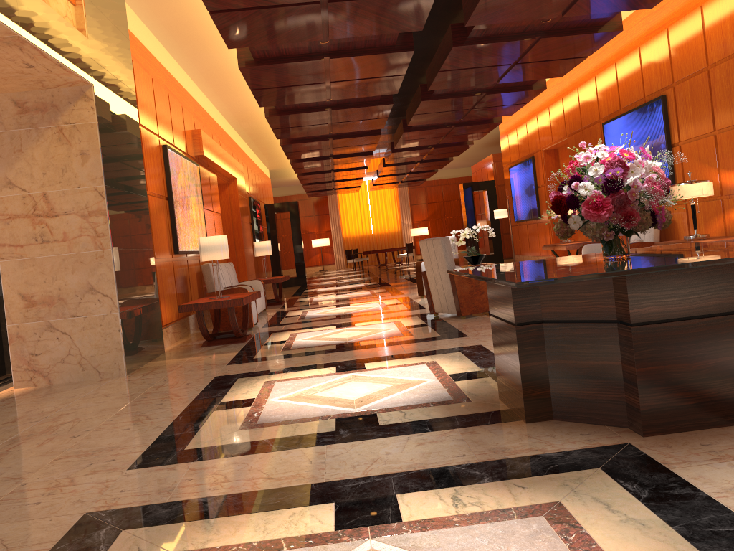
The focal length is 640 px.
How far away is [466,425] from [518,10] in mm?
5094

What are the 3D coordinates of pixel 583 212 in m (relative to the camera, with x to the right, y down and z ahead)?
(1.09, -0.19, 3.20)

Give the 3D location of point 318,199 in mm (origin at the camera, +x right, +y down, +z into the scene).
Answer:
(-2307, -2428, 30284)

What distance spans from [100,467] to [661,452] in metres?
2.63

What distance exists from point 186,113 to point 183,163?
1.28 meters

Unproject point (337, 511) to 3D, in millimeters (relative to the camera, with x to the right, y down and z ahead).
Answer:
(-107, 963, 2345)

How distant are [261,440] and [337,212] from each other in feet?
88.4

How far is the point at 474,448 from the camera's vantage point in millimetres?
2860

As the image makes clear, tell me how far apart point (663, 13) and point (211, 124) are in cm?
804

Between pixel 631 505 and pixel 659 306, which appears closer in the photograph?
pixel 631 505

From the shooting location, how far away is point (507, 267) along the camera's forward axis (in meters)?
3.72

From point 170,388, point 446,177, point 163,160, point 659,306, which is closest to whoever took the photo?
point 659,306

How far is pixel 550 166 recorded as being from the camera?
14157mm

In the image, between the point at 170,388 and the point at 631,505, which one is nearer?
the point at 631,505

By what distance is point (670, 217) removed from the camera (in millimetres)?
3343

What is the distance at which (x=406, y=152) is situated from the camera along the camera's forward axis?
16.7 m

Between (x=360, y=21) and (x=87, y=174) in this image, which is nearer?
(x=87, y=174)

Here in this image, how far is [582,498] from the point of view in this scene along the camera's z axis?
2.22 metres

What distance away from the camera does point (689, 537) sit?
1879 mm

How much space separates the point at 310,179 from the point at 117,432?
55.8 feet

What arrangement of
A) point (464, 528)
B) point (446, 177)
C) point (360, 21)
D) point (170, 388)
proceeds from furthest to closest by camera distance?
1. point (446, 177)
2. point (360, 21)
3. point (170, 388)
4. point (464, 528)

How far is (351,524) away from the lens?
2215 mm

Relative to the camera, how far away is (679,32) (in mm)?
8309
